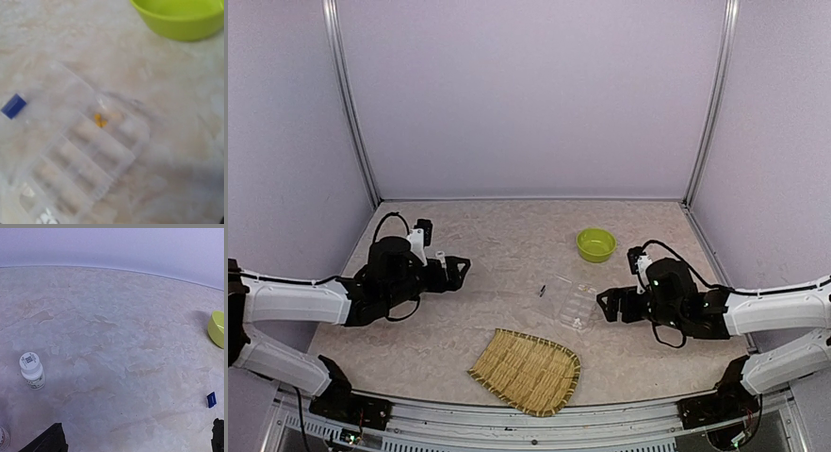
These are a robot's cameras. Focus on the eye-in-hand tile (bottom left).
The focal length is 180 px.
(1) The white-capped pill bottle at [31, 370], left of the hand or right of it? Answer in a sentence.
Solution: Aligning the TCP with the white-capped pill bottle at [31, 370] requires a shift to the left.
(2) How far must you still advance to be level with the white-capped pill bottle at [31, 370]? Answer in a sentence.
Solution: Only counting the approach direction, the white-capped pill bottle at [31, 370] is forward of the fingertip plane by 8.4 centimetres.
